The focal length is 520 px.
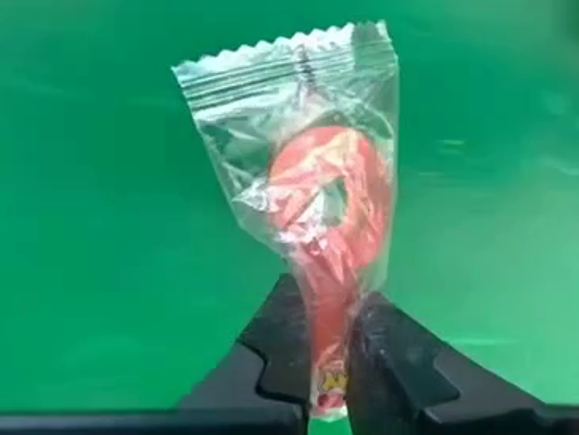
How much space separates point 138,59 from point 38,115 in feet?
0.086

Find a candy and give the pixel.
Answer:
(308, 175)

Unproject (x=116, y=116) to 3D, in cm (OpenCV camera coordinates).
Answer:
(-3.8, -2.2, 11.3)

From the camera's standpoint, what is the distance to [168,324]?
0.447 feet

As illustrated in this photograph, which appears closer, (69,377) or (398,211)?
(398,211)

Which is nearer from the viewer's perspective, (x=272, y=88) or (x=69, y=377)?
(x=272, y=88)

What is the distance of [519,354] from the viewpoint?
140mm

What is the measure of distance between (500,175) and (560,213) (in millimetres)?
18

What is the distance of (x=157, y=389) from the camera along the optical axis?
14.6 centimetres

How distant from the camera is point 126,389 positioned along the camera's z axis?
0.145m

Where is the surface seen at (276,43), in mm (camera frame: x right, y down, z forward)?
(-3, -35, 104)

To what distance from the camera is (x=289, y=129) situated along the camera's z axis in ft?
0.334

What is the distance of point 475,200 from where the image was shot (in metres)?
0.121

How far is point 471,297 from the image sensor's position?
5.19 inches

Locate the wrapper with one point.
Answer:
(327,348)

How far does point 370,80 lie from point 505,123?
33mm

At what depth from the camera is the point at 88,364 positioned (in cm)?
14.2

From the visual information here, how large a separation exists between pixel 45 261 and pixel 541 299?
12.6 cm
